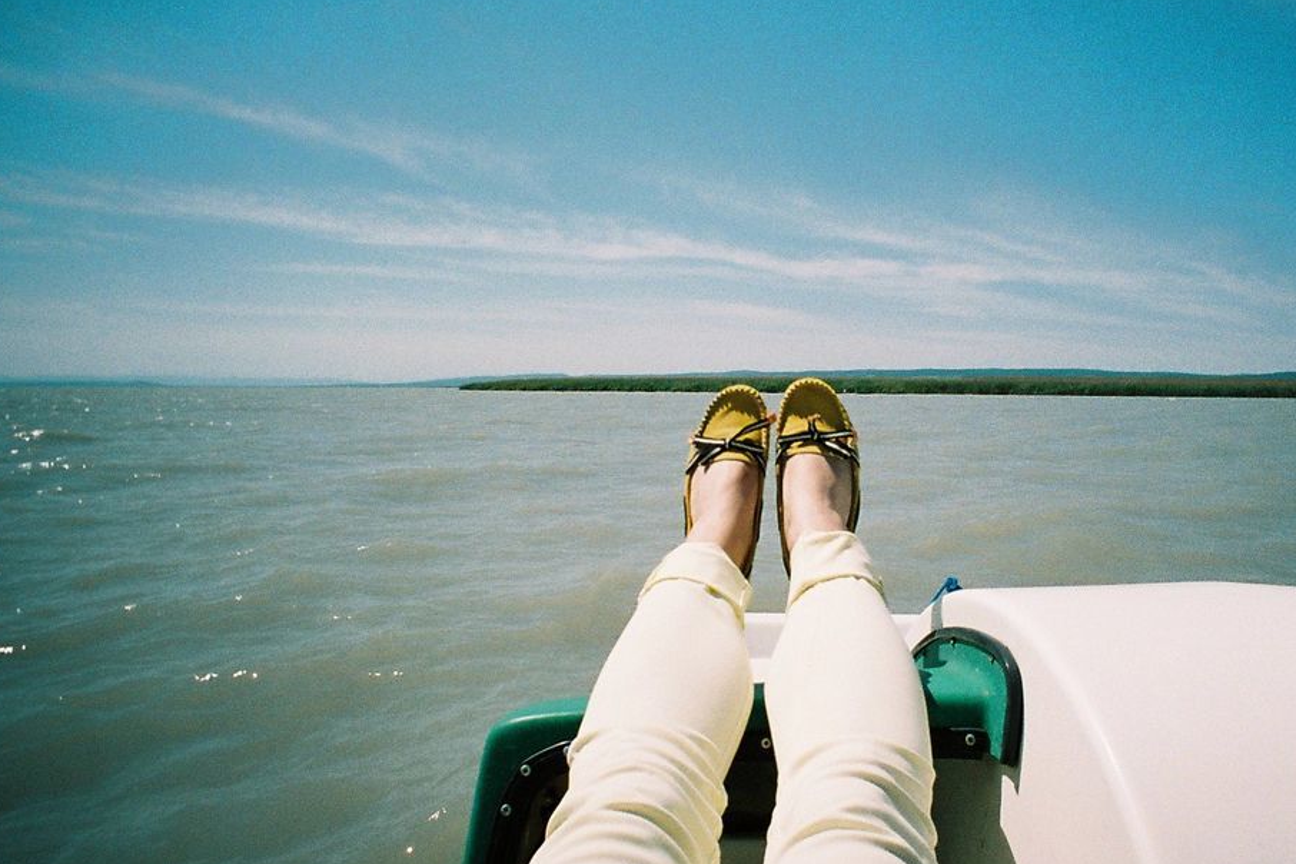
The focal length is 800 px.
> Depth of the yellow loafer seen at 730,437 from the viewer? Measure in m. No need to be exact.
Roughly 0.88 m.
